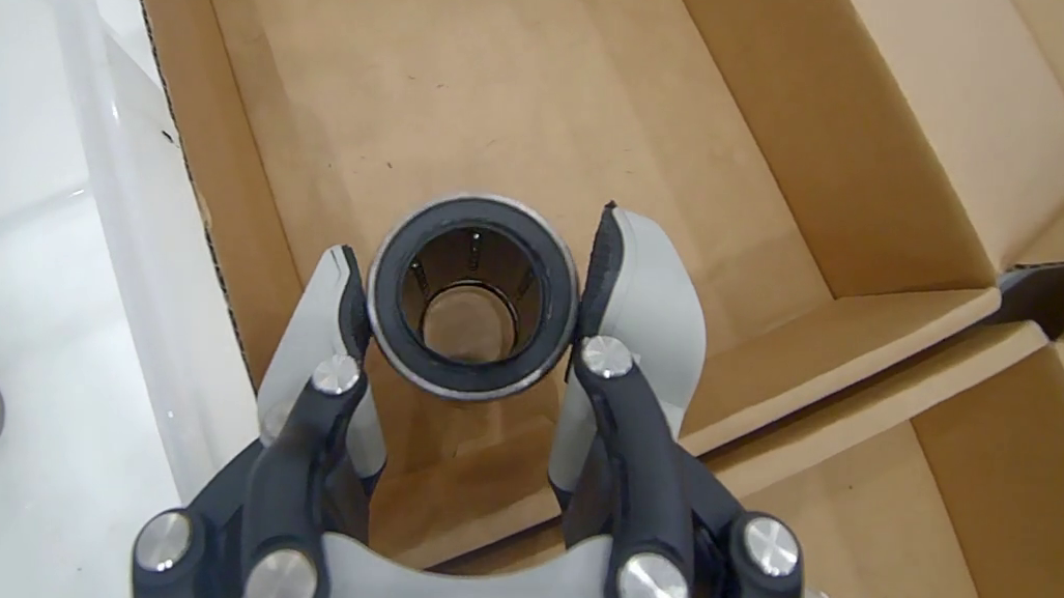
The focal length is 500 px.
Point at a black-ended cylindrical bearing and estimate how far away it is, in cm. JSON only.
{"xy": [477, 338], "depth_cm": 19.3}
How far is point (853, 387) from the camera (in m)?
0.137
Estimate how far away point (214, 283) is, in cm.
13.3
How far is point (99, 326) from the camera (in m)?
0.198
